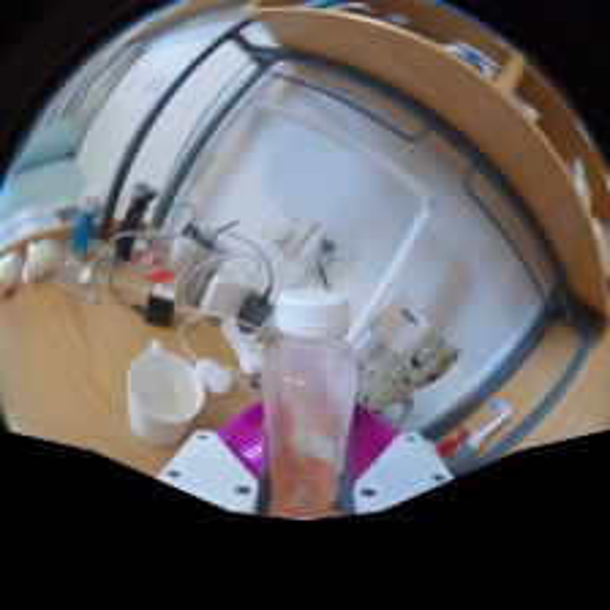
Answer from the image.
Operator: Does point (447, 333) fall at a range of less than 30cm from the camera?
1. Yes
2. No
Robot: 2
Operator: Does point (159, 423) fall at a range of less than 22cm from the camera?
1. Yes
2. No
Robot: 1
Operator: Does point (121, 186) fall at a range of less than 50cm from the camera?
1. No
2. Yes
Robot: 2
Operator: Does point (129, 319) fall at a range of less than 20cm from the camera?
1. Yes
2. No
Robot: 2
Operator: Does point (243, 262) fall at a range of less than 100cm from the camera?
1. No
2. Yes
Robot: 2
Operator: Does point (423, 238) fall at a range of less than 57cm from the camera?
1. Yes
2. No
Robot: 1
